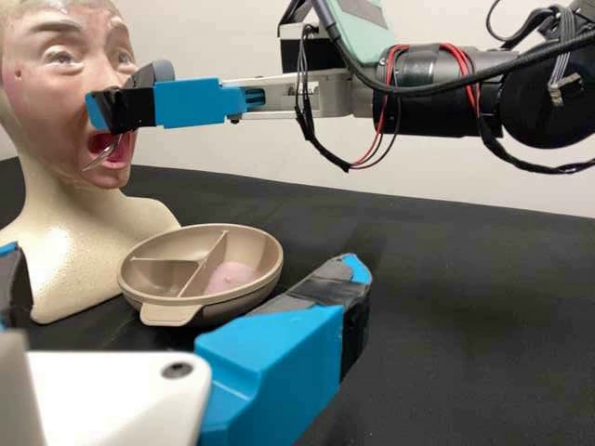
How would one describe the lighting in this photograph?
The scene is lit by soft, fairly even light without harsh shadows.

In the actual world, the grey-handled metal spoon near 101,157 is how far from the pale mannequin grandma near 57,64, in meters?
Roughly 0.087 m.

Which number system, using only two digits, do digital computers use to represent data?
The binary system

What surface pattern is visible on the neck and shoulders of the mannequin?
Fine speckles

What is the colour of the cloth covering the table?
Black

